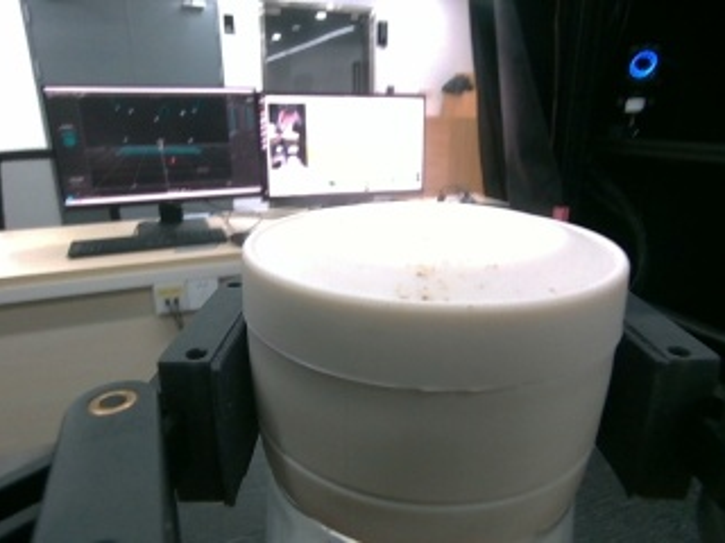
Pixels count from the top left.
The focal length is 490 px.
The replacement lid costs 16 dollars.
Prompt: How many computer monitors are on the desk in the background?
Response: Two

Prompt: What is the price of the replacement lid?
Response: 16 dollars

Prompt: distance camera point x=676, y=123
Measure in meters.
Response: 1.2 meters

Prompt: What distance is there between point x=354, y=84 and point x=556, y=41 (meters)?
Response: 2.1 meters

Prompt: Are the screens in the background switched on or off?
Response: On

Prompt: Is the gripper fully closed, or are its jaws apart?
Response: Jaws apart

